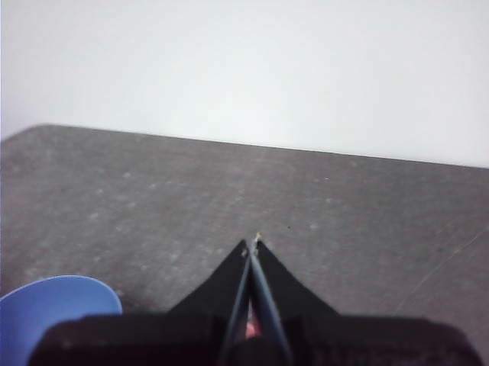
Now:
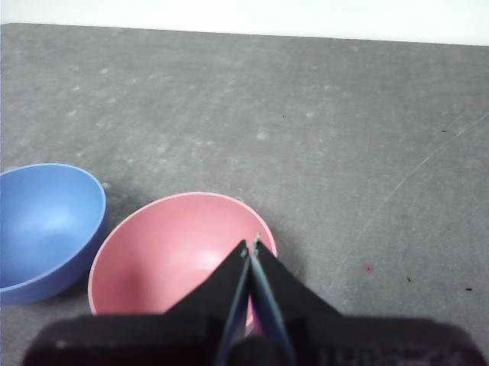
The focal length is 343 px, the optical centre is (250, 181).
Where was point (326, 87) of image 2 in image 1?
[328, 200]
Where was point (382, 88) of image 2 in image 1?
[379, 204]
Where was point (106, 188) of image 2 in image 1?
[120, 296]
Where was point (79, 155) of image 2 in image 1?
[96, 259]
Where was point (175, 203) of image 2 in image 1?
hidden
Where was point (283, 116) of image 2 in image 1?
[289, 227]
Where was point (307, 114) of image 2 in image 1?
[311, 226]
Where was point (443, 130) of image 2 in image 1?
[439, 249]
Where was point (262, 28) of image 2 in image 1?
[270, 141]
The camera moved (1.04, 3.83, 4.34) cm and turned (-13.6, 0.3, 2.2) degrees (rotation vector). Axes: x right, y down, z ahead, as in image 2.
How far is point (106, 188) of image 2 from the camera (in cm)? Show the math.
In image 1: (120, 296)
Lens distortion: small
With the camera's turn undone = (120, 296) rotated by (13.6, -0.3, -2.2) degrees = (127, 215)
Disparity in y = 215 - 188 = 27 px
Pixels from centre = 215 - 181 = 34 px
Depth = (focal length * move down - pixels from centre * move ahead) / disparity = (343 * 3.83 - 34 * 4.34) / 27 = (1313.69 - 147.56) / 27 = 1166.13 / 27 = 43.2 cm
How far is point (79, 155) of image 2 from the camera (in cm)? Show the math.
In image 1: (96, 259)
Lens distortion: small
With the camera's turn undone = (96, 259) rotated by (13.6, -0.3, -2.2) degrees = (99, 182)
Disparity in y = 182 - 155 = 27 px
Pixels from centre = 182 - 181 = 1 px
Depth = (focal length * move down - pixels from centre * move ahead) / disparity = (343 * 3.83 - 1 * 4.34) / 27 = (1313.69 - 4.34) / 27 = 1309.35 / 27 = 48.5 cm
